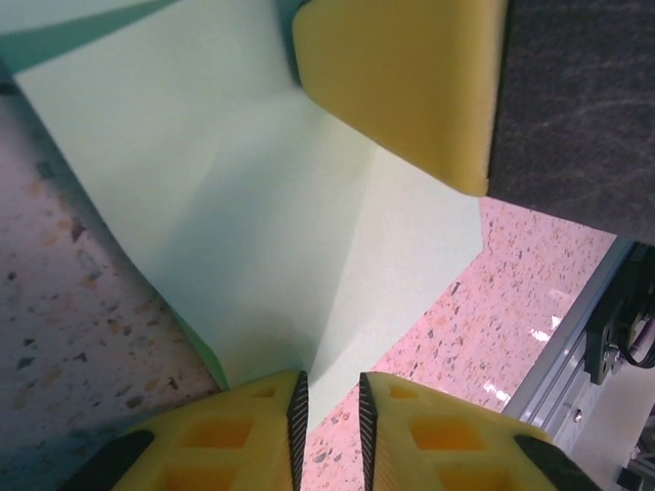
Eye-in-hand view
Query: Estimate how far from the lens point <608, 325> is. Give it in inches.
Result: Somewhere near 10.7 inches.
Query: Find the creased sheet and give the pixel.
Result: <276, 235>
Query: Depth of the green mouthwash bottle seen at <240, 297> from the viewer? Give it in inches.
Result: I can't answer that: there isn't a green mouthwash bottle in the photo.
